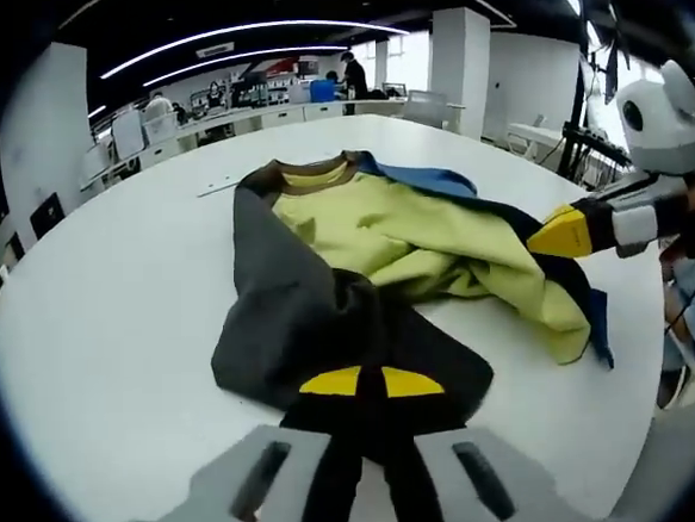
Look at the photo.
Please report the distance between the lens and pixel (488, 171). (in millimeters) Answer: It's about 401mm away.
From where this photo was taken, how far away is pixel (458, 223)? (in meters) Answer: Close to 0.17m.
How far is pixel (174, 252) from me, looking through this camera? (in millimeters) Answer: Approximately 240mm.
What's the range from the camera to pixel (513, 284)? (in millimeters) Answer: That's 128mm.
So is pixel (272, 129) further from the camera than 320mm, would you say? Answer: yes
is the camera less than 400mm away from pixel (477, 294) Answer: yes
